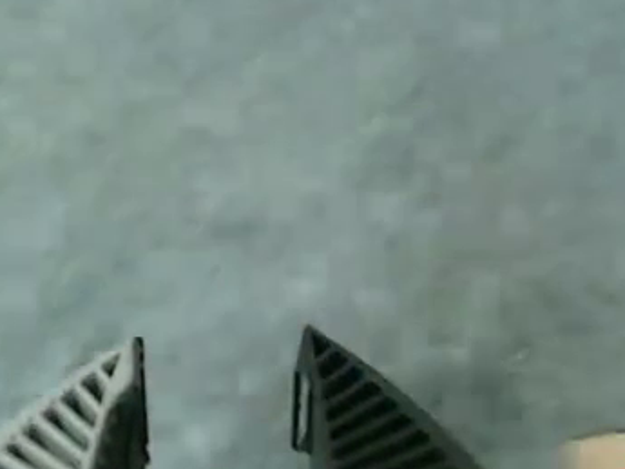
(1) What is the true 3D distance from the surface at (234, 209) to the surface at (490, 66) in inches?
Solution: 3
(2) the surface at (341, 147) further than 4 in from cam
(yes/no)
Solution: Yes.
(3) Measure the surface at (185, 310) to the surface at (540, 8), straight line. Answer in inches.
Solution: 6
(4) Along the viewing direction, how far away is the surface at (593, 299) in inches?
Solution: 8
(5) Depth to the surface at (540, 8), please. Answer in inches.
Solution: 10
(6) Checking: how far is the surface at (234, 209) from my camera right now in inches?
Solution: 8
